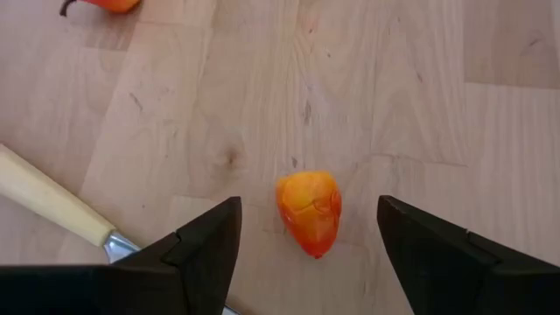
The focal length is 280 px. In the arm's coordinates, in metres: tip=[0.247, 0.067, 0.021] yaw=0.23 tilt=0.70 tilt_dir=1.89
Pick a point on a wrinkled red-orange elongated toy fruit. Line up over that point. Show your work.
Wrinkled red-orange elongated toy fruit: at (308, 193)
Spot straight below the gripper: (308, 207)
Error right in the picture ≈ 0.000 m
Error up in the picture ≈ 0.006 m
Picture right, in the arm's axes = (cos(yaw), sin(yaw)) = (cos(0.23), sin(0.23)) = (0.974, 0.228)
Picture up, in the arm's axes = (-sin(yaw), cos(yaw)) = (-0.228, 0.974)
Move = error right · picture right + error up · picture up = 0.000 · (0.974, 0.228) + 0.006 · (-0.228, 0.974) = (-0.001, 0.006) m
New position = tip + move = (0.247, 0.067) + (-0.001, 0.006) = (0.246, 0.073) m
Distance to move = √((-0.001)² + 0.006²) = 0.006 m
Lined up before moving (within 0.02 m)? 0.006 < 0.02, so yes
